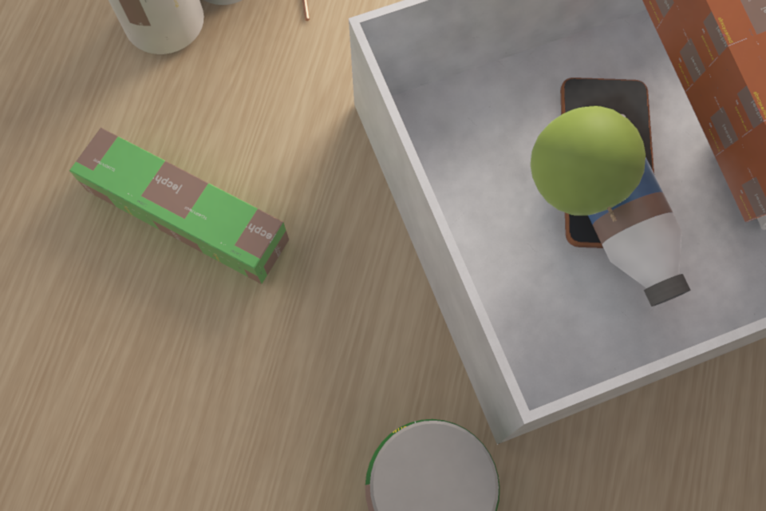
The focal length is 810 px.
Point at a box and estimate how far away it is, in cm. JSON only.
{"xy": [181, 205], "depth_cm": 60.5}
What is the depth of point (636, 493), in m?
0.578
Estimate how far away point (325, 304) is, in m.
0.623
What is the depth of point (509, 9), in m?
0.623
